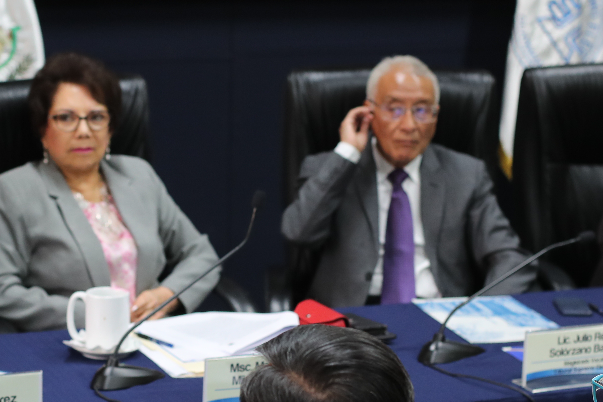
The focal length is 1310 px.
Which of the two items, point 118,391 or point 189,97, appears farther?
point 189,97

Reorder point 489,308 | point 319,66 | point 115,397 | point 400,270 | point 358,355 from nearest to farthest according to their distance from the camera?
point 358,355 < point 115,397 < point 489,308 < point 400,270 < point 319,66

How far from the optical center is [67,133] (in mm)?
3053

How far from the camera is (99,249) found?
307 centimetres

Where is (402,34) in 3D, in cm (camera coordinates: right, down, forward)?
(37, -61, 492)

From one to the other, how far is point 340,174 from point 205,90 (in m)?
1.55

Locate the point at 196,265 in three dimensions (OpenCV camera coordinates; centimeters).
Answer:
(-26, 16, 323)

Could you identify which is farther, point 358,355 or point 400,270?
point 400,270

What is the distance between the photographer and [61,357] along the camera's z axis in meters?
2.41

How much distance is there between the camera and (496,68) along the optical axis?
5097mm

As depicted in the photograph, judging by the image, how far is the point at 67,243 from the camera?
3046 mm

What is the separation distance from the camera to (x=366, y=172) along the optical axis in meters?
3.40

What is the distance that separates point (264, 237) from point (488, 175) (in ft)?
4.75

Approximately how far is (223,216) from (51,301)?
6.14 ft

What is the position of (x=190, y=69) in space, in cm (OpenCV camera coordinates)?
(-39, -47, 465)

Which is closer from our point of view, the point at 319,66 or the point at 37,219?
the point at 37,219

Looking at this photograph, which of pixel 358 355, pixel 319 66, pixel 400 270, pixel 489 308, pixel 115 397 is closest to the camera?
pixel 358 355

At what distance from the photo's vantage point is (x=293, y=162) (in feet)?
11.3

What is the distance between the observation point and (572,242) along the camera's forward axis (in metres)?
2.68

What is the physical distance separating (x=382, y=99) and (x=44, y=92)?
0.84 metres

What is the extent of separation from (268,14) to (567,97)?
1474 millimetres

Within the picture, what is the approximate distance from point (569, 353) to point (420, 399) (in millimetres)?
311

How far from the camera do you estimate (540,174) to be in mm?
3586
